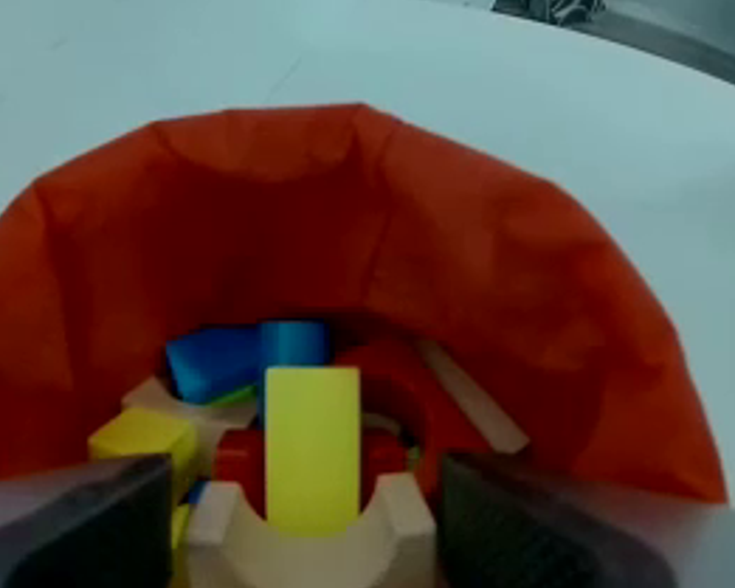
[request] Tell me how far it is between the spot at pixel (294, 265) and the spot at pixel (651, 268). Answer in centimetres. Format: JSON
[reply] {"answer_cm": 28.9}
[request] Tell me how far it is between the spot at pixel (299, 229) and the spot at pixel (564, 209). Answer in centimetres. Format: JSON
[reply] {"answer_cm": 7.7}
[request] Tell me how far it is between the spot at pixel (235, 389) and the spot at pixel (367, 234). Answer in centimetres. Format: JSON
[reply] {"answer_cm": 9.8}
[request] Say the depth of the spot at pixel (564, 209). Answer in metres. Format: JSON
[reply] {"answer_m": 0.091}
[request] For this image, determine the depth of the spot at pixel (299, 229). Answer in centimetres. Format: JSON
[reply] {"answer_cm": 13.1}
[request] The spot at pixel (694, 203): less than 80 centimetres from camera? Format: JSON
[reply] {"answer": true}
